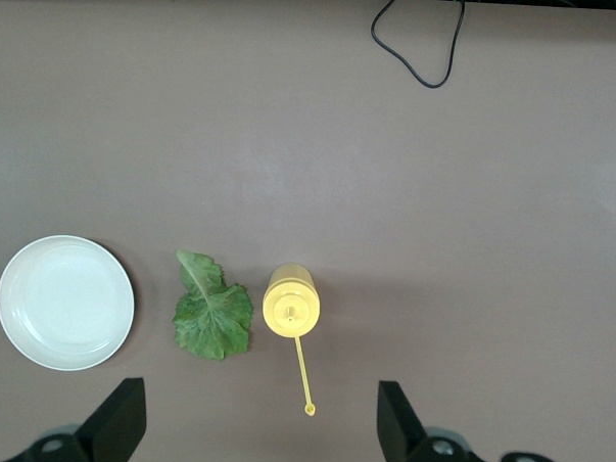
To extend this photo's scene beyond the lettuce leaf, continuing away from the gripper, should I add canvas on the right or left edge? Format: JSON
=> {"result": "left"}
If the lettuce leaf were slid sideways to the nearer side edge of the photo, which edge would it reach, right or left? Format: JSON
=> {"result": "left"}
